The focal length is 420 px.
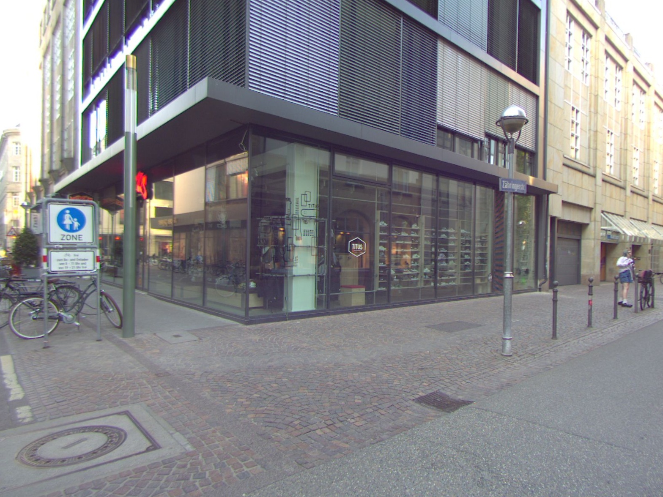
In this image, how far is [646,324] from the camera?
8841 millimetres

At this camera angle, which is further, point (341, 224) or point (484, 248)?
point (341, 224)

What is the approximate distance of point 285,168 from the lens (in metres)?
9.60

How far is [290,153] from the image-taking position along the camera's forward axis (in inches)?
374

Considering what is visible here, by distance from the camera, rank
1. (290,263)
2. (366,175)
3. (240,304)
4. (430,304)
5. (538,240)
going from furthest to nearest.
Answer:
(538,240)
(430,304)
(366,175)
(290,263)
(240,304)

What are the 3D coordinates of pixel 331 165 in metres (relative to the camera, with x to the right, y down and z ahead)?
(0.01, -1.86, 9.74)

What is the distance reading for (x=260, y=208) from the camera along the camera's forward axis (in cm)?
2202

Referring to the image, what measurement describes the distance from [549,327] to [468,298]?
4882mm

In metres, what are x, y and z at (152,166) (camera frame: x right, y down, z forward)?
(-5.67, -2.49, 13.53)

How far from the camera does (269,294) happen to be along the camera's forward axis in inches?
358

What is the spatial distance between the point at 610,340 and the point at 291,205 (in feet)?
22.3

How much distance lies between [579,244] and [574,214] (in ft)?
7.25

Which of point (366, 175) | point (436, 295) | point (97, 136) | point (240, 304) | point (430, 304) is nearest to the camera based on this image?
point (240, 304)

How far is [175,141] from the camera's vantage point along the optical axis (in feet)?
33.3

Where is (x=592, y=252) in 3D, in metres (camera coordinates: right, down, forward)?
(13.61, 0.19, 20.98)

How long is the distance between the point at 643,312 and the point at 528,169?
23.2 feet

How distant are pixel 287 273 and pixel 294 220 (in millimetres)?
1167

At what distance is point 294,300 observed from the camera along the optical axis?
953 cm

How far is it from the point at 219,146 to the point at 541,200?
42.2 feet

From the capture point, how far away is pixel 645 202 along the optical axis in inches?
1091

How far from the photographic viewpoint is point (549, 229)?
59.8 ft

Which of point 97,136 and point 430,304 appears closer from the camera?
point 430,304

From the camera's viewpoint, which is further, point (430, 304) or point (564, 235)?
point (564, 235)
